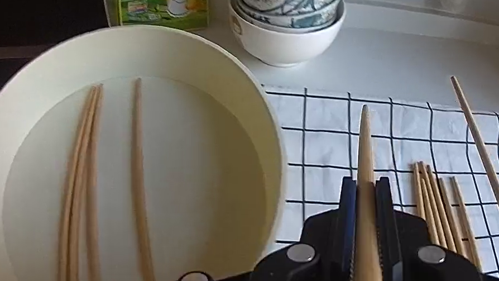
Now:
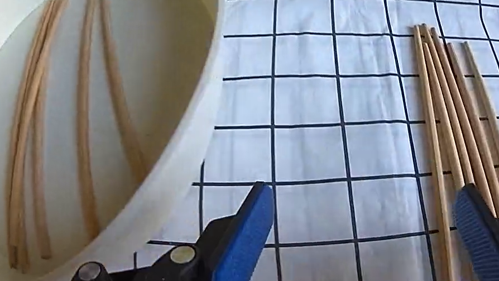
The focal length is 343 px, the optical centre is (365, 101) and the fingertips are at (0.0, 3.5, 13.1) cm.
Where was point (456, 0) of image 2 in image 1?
[447, 140]
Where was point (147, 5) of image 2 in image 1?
[189, 119]
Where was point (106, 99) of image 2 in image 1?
[162, 203]
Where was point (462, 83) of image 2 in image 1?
[449, 211]
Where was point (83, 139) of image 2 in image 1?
[143, 236]
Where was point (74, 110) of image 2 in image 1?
[130, 205]
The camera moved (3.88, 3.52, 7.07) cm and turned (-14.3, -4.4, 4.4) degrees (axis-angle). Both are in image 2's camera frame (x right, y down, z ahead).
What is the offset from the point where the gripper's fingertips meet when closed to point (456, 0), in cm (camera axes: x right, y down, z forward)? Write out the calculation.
Same point in image 1: (447, 140)
Lens distortion: too large to triangulate
Estimated depth: about 30.5 cm
Right of the camera: about 8.6 cm
Down from the camera: about -9.4 cm
From the fingertips = (right, down, depth) - fingertips = (8.6, -9.4, 30.5) - (0.0, 3.5, 13.1) = (8.6, -12.9, 17.4) cm
Between the fingers? no
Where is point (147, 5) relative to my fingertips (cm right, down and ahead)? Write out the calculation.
Same point in image 1: (189, 119)
Lens distortion: too large to triangulate
Estimated depth: about 22.6 cm
Right of the camera: about -17.4 cm
Down from the camera: about -7.7 cm
From the fingertips = (right, down, depth) - fingertips = (-17.4, -7.7, 22.6) - (0.0, 3.5, 13.1) = (-17.4, -11.2, 9.5) cm
Between the fingers? no
